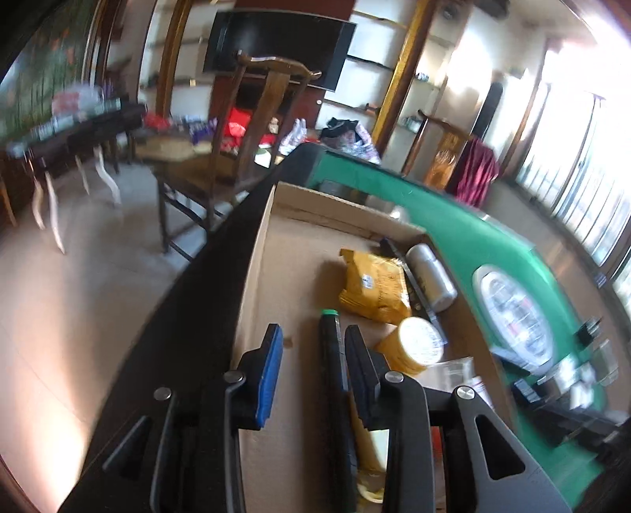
Input: need distance the spot at pixel (133, 248) to the green-capped marker at pixel (333, 375)
Output: approx 137.8 cm
Input: How distant is the spot at pixel (297, 133) from the spot at pixel (513, 246)?
Output: About 157.6 cm, straight-line.
Input: The spot at pixel (297, 133) is how far from the camera?
Output: Depth: 159.5 cm.
Input: Guess how far the green-capped marker at pixel (333, 375) is from the lens.
Output: 13.0 cm, roughly.
Input: Give the depth of the spot at pixel (513, 246) relative to the camera.
Output: It's roughly 51.2 cm from the lens.
Input: If I'm looking through this camera, how far away is the spot at pixel (382, 217)?
Output: About 26.4 cm from the camera.
Input: The spot at pixel (331, 326): more than 30 cm from the lens or not? True or false?
Output: false
Input: Please tell me whether the spot at pixel (133, 248) or the spot at pixel (395, 187) is farther from the camera.
Output: That would be the spot at pixel (133, 248).
